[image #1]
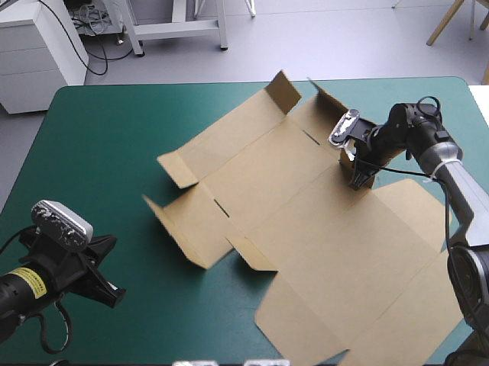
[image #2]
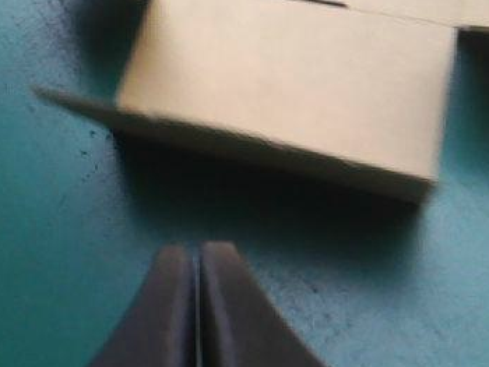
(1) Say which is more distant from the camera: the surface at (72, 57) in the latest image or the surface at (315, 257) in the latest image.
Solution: the surface at (72, 57) in the latest image
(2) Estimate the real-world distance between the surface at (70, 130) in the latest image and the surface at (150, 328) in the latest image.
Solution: 323 mm
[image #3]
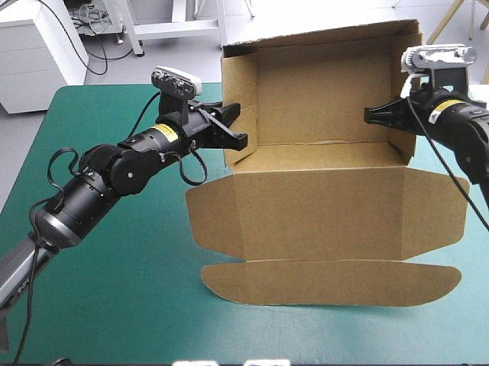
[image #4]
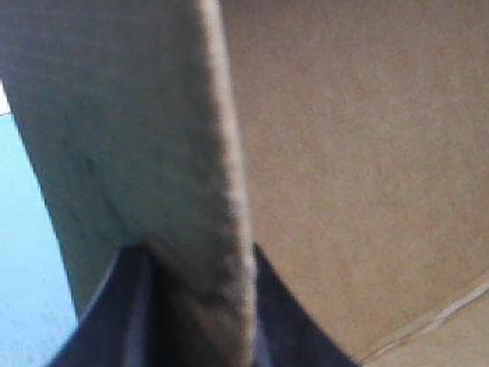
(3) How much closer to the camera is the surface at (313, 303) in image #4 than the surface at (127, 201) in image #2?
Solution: 139 mm
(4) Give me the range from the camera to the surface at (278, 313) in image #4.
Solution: 94 mm
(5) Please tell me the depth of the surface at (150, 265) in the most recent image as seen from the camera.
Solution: 109 mm
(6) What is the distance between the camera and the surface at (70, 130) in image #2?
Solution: 397 mm
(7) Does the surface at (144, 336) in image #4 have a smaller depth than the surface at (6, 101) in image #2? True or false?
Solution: true
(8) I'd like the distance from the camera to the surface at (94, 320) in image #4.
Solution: 92 mm
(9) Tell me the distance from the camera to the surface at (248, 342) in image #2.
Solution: 87 mm
